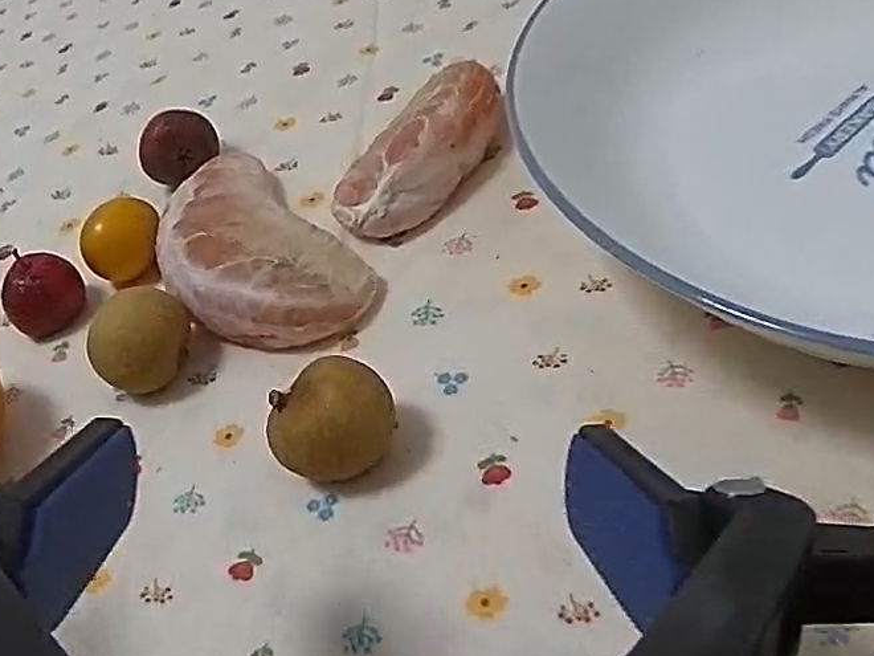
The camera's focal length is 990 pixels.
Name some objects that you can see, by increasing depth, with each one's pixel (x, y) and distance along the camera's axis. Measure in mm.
1. peeled pomelo segment: [256, 273]; 252 mm
2. peeled pomelo segment: [416, 164]; 270 mm
3. red cherry: [43, 294]; 280 mm
4. orange fruit: [117, 240]; 288 mm

